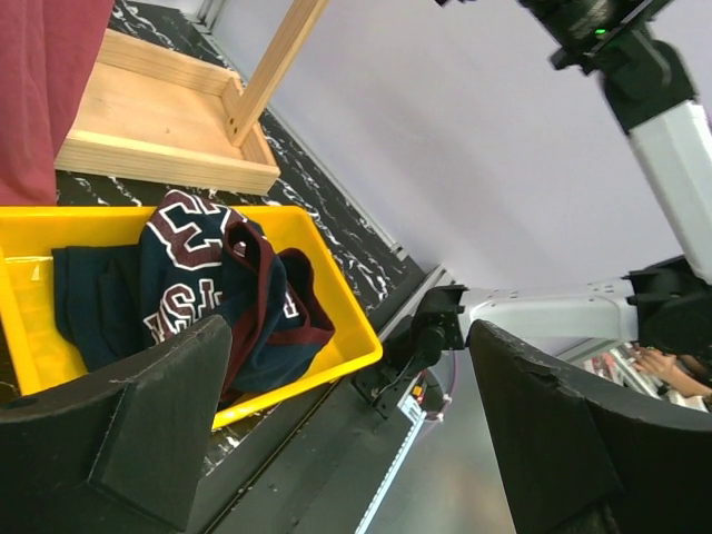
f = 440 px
How far away from the viewer does the surface at [401, 423] sit? [cm]
59.3 centimeters
Which is closest to the camera between the surface at [273, 369] and the surface at [155, 62]?
The surface at [273, 369]
does the camera sit more than 43 centimeters from the surface at [424, 23]
Yes
Pick the nearer of the surface at [391, 218] and the surface at [128, 503].
The surface at [128, 503]
i need the depth for the surface at [401, 460]
[cm]
55.8 centimeters
Work out how far the surface at [401, 423] is from the surface at [128, 503]. [cm]
54.5 centimeters
